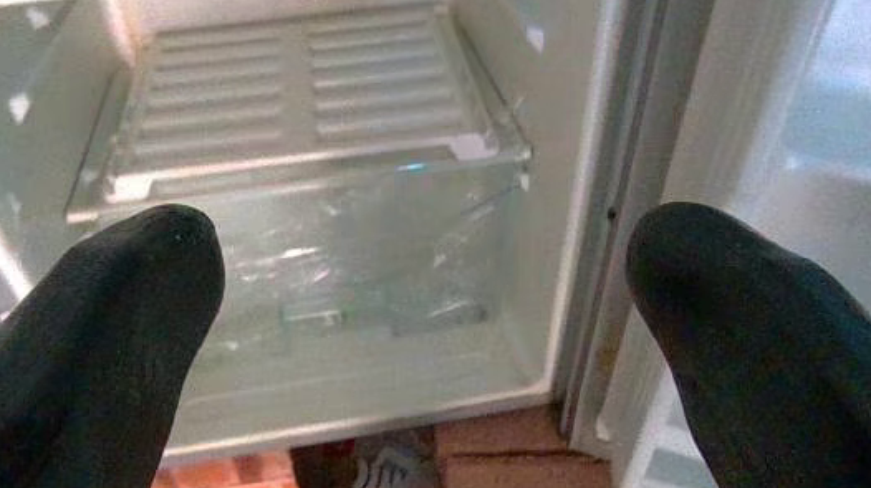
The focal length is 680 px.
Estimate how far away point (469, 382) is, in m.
0.652
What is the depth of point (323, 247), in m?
0.615
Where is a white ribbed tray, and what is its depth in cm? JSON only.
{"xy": [257, 96], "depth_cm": 59.1}
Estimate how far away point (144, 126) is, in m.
0.570
